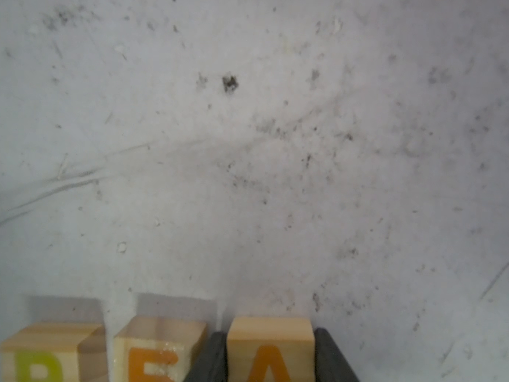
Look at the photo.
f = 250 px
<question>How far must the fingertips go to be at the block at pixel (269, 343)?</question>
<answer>0.4in</answer>
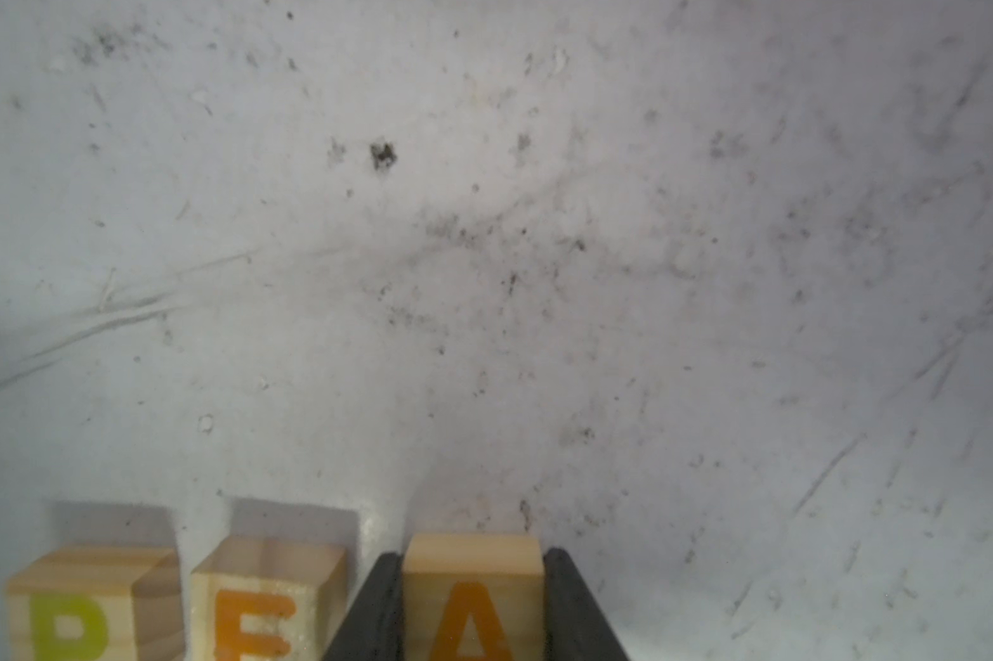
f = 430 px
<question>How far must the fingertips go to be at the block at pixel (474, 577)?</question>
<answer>0.4in</answer>
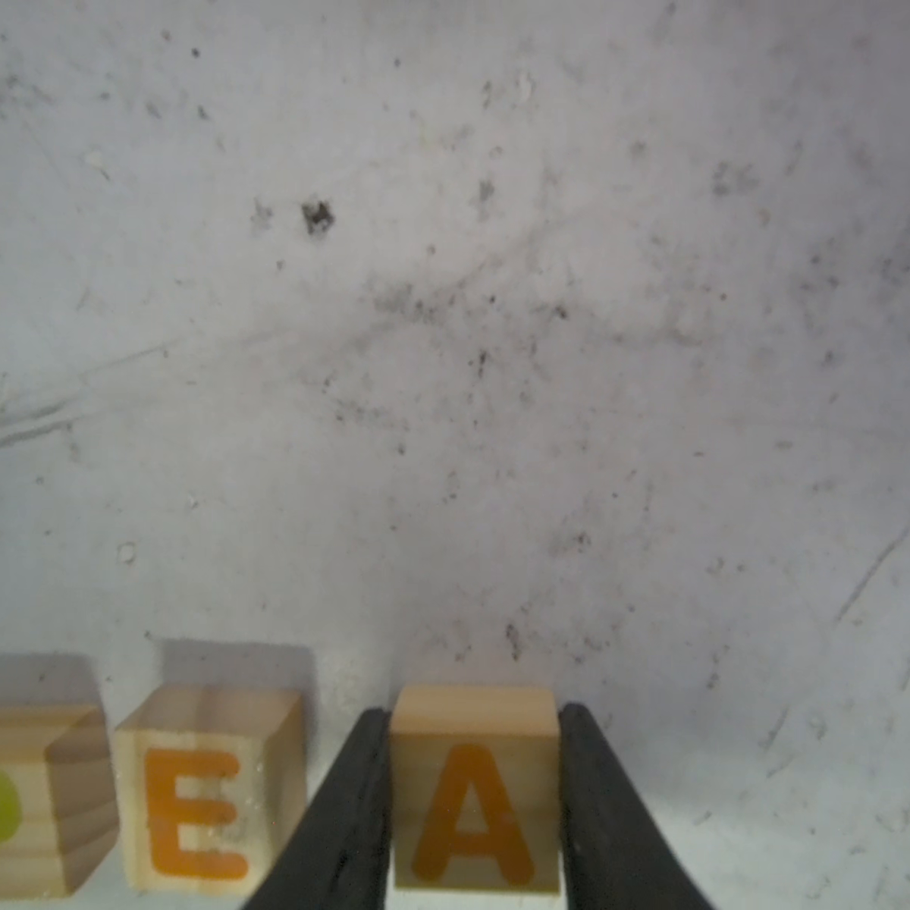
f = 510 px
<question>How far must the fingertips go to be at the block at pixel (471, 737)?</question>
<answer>0.5in</answer>
